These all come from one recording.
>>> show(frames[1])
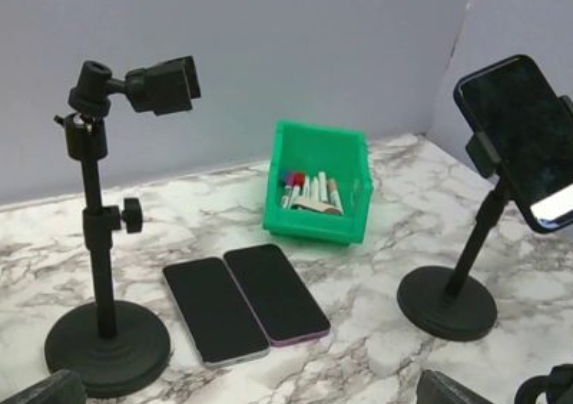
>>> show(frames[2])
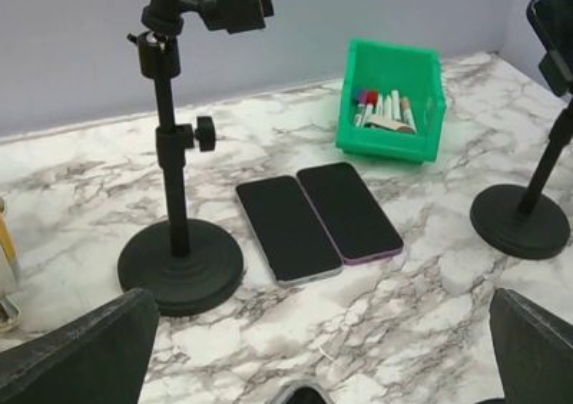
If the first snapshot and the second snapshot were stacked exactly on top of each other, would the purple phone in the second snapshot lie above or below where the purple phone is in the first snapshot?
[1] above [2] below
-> [1]
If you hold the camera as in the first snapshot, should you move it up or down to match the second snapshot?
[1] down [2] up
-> [1]
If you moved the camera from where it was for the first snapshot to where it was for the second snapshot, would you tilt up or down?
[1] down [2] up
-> [1]
